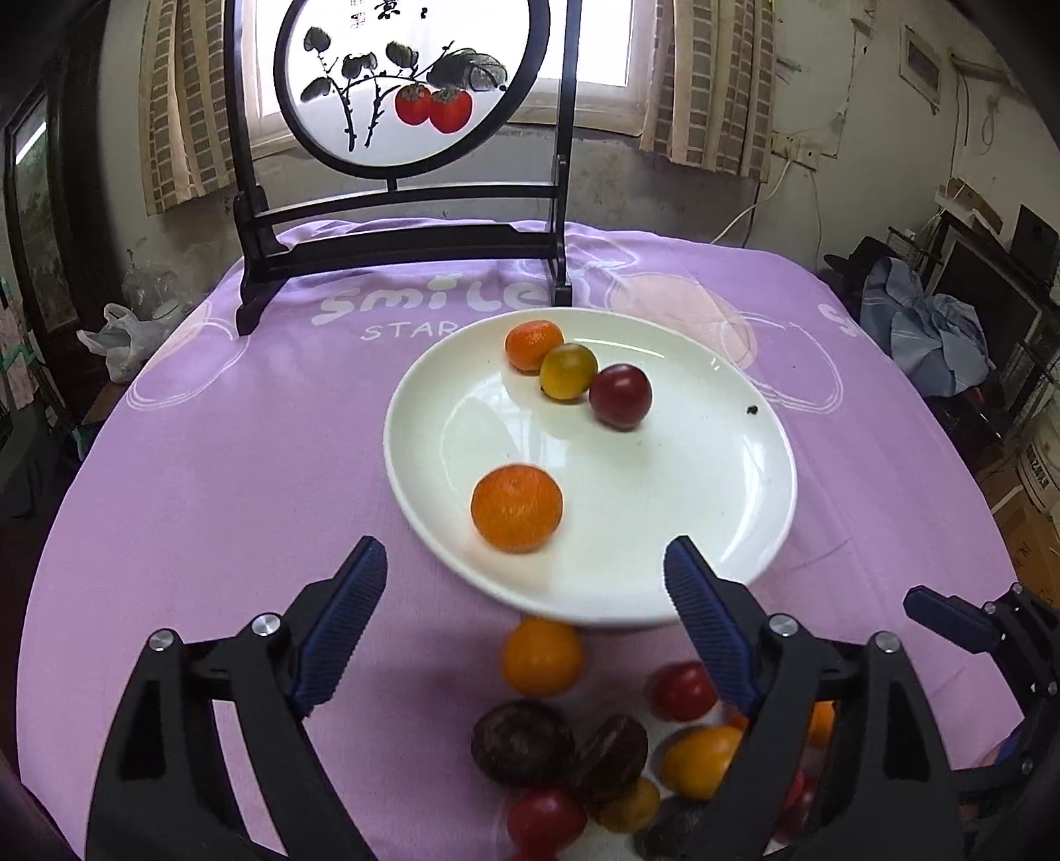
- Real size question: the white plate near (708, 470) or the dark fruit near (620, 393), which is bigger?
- the white plate
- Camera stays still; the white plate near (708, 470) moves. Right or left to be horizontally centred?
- left
